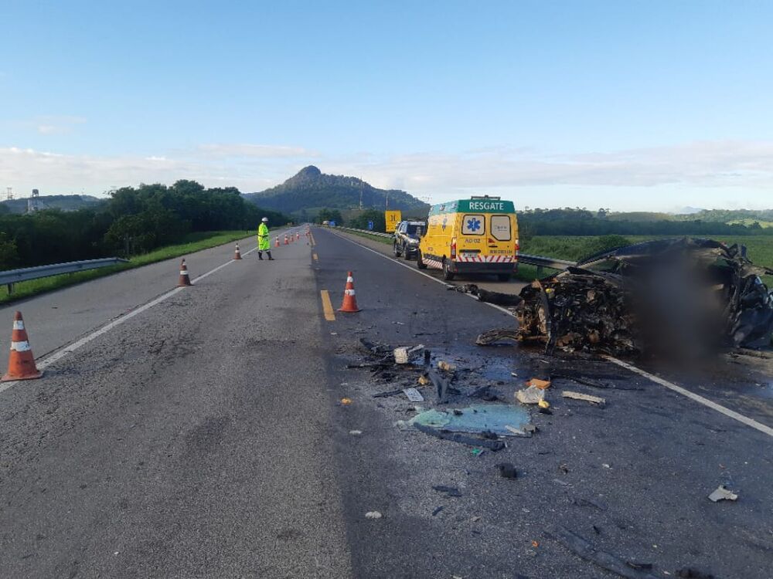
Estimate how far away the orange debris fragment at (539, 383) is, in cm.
675.0
